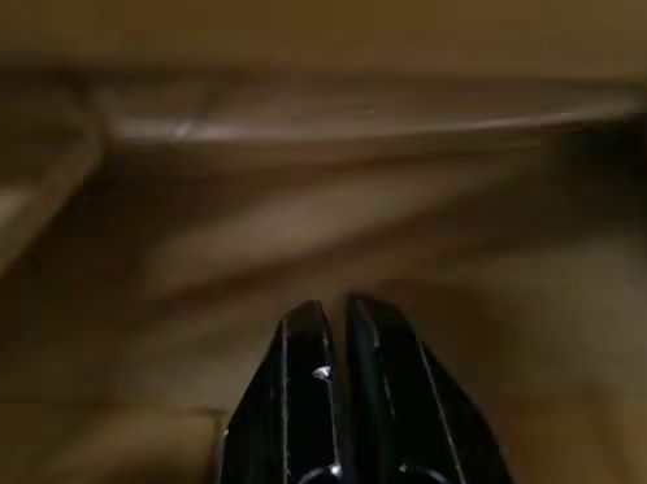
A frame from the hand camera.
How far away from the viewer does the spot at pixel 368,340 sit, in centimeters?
~8.0 centimeters.

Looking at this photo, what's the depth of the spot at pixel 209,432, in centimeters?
~8.5 centimeters.

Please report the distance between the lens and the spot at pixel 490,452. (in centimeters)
~6.7 centimeters.

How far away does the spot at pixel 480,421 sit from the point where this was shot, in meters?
~0.072 meters.

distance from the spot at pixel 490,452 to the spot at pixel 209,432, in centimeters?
~4.5 centimeters.

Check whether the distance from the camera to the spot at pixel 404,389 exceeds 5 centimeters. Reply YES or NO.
YES.

